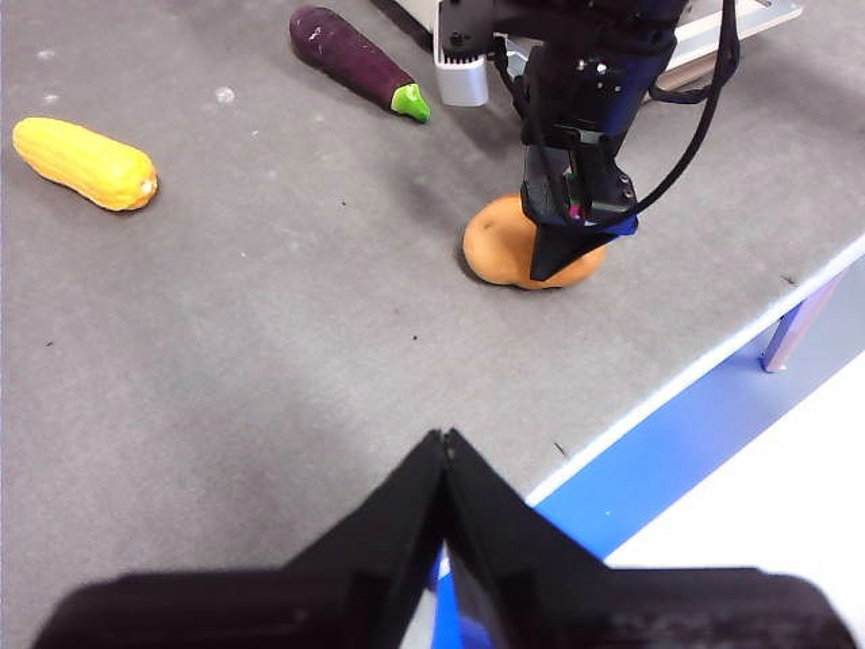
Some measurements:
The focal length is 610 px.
If the orange-brown potato @ [500, 233] and the yellow corn cob @ [110, 172] were packed in a box in reverse order from how the photo shows them, which side would the yellow corn cob @ [110, 172] be on, left or right? Return JSON. Answer: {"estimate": "right"}
Numbering the items starting from the image's left edge, which gets number 1, the yellow corn cob @ [110, 172] or the orange-brown potato @ [500, 233]? Return JSON. Answer: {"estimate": "the yellow corn cob"}
